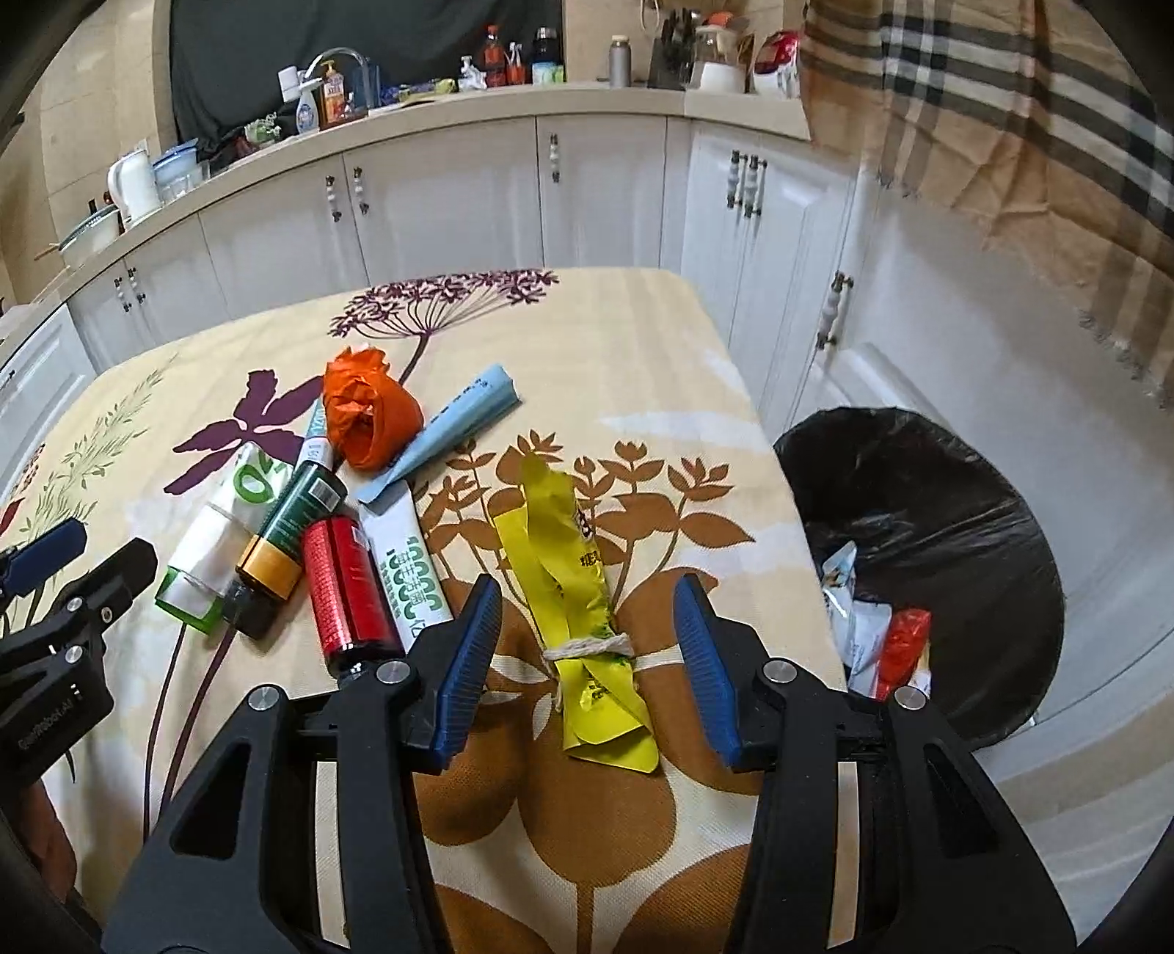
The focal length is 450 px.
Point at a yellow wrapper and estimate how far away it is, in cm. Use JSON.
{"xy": [579, 595], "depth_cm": 12.0}
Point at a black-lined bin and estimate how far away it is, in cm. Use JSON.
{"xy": [938, 514], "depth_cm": 30.7}
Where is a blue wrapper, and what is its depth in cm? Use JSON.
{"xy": [456, 422], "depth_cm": 18.3}
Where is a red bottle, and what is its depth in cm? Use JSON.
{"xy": [344, 587], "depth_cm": 12.0}
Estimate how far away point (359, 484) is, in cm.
17.5
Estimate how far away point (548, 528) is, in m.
0.123
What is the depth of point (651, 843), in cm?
8.8
